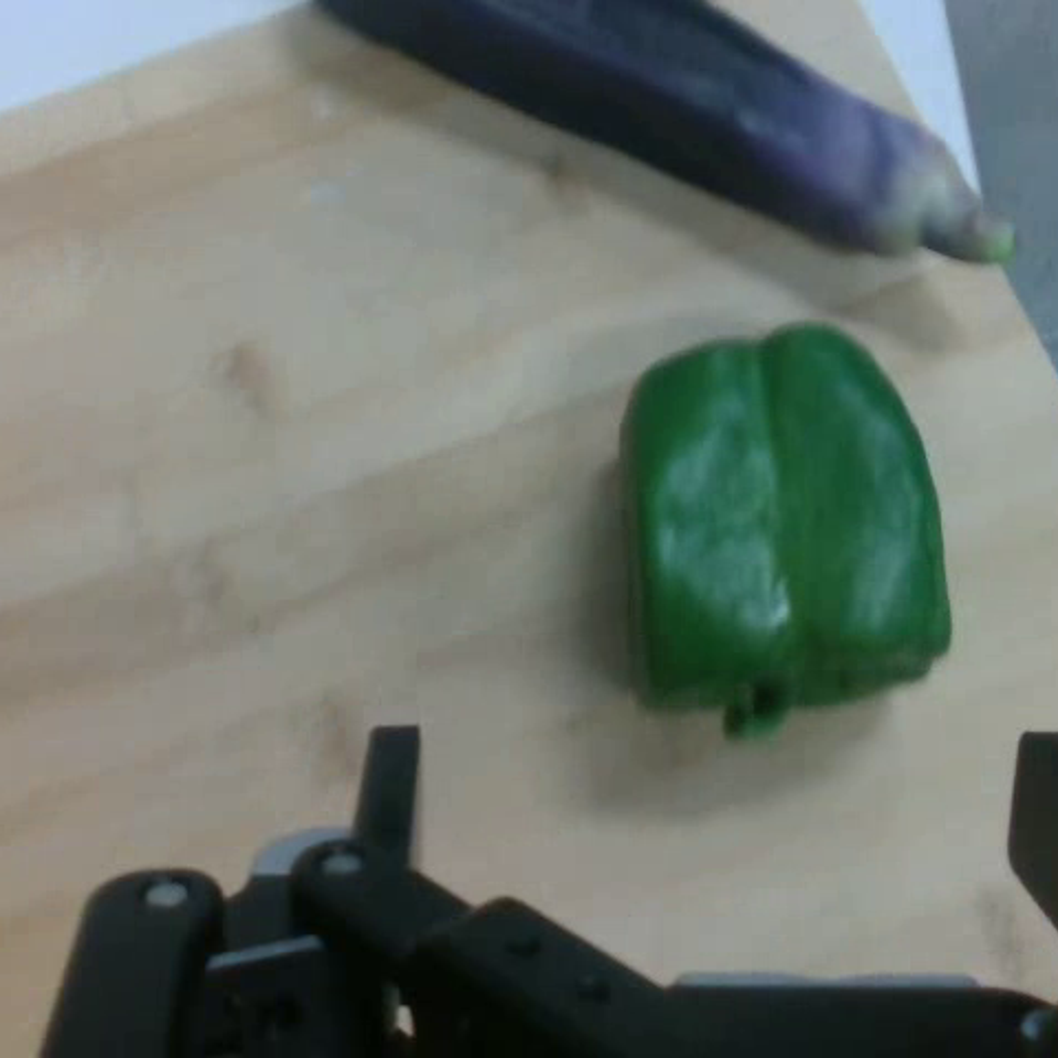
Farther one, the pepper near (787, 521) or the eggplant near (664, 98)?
the eggplant
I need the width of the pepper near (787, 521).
6.2 cm
